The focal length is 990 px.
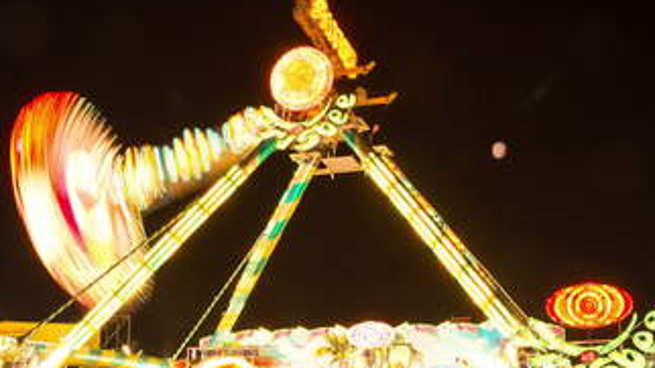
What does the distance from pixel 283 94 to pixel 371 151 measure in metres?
3.70

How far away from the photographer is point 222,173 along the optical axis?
3554 centimetres

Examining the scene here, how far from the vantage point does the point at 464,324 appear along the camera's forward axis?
34.2m

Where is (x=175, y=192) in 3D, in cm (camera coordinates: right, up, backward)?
(-515, -29, -3380)

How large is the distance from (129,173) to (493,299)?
12.3 meters

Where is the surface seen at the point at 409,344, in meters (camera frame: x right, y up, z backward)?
(2.88, -5.61, -34.32)

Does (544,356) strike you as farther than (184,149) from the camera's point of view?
No

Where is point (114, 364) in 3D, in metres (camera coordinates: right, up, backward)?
(-7.12, -6.06, -32.97)

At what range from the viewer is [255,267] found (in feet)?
123

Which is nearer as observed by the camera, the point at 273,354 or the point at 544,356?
the point at 544,356

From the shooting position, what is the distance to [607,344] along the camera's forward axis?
89.6 ft

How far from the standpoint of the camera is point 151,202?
33192mm

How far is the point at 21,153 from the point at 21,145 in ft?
0.79

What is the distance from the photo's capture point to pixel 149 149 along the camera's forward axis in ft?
107

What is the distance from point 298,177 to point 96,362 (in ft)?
33.2

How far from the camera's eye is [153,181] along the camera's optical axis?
32.5 meters

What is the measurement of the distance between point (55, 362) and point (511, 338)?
1399cm

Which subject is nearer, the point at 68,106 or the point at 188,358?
the point at 68,106

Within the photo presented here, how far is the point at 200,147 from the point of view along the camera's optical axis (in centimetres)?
3460

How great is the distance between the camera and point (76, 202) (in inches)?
1214

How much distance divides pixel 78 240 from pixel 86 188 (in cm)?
169
